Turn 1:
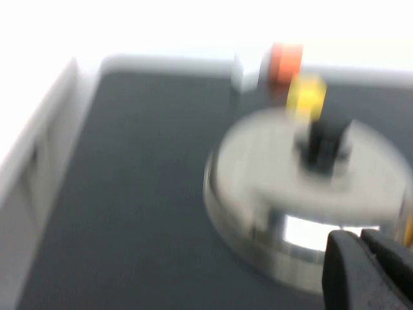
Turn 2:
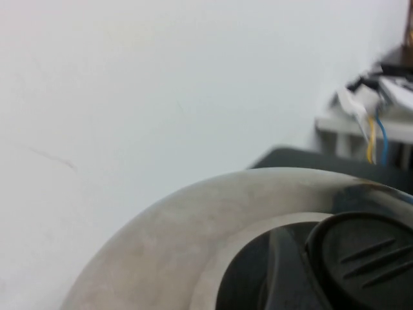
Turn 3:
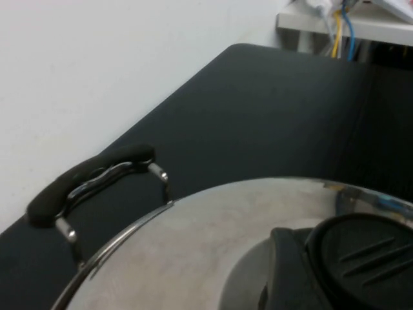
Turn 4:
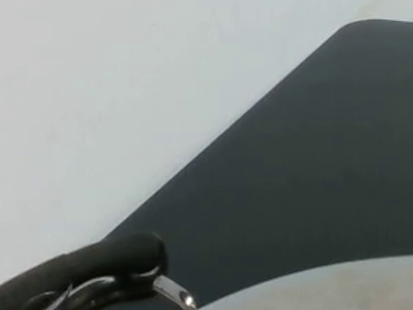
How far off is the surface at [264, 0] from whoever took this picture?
Roughly 59.6cm

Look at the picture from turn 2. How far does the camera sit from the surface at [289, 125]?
Roughly 81.9cm

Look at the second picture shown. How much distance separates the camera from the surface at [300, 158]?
Roughly 74.8cm

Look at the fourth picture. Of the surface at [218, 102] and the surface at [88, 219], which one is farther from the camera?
The surface at [218, 102]

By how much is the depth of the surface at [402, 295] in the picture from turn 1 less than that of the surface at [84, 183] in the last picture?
41.6cm

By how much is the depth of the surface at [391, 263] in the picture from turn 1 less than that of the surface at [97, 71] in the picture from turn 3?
36.2cm

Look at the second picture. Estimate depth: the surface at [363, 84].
Roughly 95.8cm

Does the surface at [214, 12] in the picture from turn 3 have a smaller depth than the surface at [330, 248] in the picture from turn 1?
No

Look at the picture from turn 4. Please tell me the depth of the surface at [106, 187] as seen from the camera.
Roughly 50.8cm

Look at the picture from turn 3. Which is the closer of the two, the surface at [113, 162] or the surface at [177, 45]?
The surface at [113, 162]

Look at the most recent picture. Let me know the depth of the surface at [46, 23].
Roughly 45.2cm

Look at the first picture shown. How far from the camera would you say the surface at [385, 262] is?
Roughly 9.2cm

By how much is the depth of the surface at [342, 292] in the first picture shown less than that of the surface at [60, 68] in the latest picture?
37.2cm

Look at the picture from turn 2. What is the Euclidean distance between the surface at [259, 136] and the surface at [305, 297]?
Roughly 67.6cm

